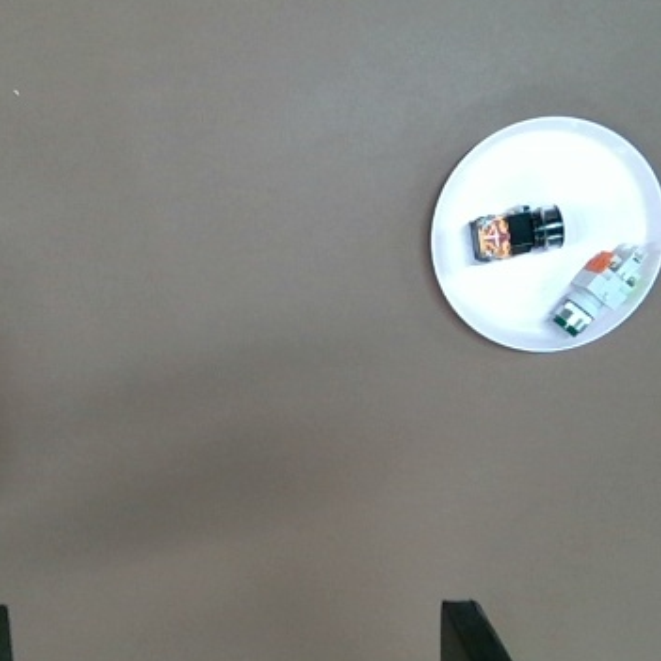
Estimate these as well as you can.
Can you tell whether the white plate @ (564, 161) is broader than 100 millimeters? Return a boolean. True
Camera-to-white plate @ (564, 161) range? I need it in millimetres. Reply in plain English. Roughly 579 millimeters from the viewpoint.
